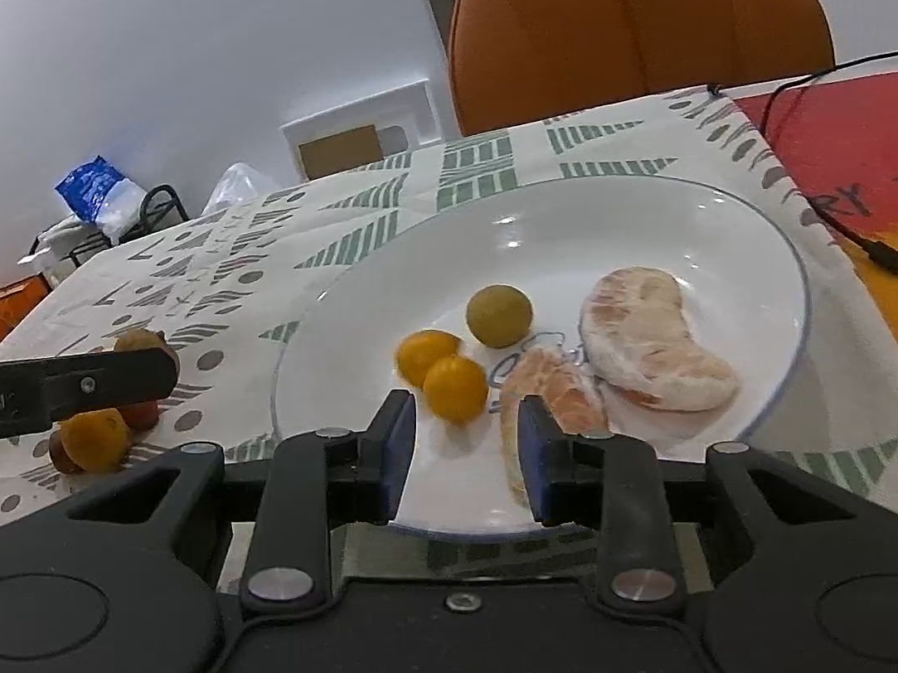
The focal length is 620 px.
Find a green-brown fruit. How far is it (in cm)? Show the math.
Location: (498, 317)
Opposite edges: (465, 317), (533, 317)
Span in pixels = 533 − 465 = 68 px
True span ≈ 2.9 cm
Depth = focal length × true span ÷ span in pixels = 620 × 2.9 ÷ 68 = 26.4 cm
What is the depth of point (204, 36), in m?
1.691
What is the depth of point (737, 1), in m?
0.675
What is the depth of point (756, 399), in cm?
16.5
